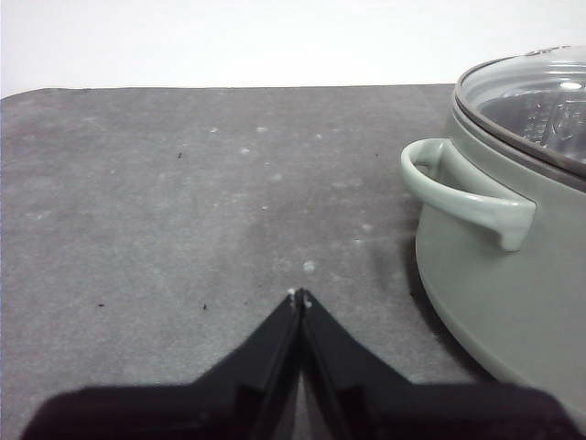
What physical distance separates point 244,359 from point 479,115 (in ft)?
0.592

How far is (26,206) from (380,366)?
1.419 feet

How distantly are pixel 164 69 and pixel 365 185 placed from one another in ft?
1.577

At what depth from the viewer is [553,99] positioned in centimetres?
29.8

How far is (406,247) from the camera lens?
13.77 inches

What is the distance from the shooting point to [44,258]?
342 mm

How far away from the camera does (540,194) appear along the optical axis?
17.1cm

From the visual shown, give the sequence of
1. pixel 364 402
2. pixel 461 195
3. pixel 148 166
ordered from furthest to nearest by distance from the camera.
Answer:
pixel 148 166 > pixel 461 195 > pixel 364 402

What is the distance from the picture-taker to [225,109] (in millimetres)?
647

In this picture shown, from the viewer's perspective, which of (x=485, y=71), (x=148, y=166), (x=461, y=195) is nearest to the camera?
(x=461, y=195)

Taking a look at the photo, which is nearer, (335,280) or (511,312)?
(511,312)

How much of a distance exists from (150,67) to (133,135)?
230mm

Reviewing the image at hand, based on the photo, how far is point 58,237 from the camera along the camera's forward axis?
36.5cm

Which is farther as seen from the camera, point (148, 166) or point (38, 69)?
point (38, 69)

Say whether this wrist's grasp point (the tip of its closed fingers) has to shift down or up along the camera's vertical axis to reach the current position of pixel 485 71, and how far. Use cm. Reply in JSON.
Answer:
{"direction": "up", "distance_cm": 12.5}

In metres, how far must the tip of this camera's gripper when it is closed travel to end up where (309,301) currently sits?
0.013

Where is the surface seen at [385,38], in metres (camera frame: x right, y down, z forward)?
(0.146, -0.312, 0.717)

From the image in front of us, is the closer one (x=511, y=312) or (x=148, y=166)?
(x=511, y=312)

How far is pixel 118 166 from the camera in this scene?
482 millimetres

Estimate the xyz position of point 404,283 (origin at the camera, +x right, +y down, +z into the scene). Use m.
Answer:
(0.079, 0.048, 0.313)

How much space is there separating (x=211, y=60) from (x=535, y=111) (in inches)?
22.42

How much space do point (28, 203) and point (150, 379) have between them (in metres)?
0.269

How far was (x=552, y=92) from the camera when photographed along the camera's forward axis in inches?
11.65

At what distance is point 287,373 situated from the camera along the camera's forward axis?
98 millimetres

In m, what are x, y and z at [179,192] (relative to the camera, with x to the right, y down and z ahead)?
(-0.125, -0.029, 0.430)

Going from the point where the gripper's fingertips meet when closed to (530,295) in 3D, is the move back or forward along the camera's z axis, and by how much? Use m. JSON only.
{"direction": "forward", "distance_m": 0.053}

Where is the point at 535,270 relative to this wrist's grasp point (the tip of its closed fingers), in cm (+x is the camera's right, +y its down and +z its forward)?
(10.2, -0.5, 4.8)
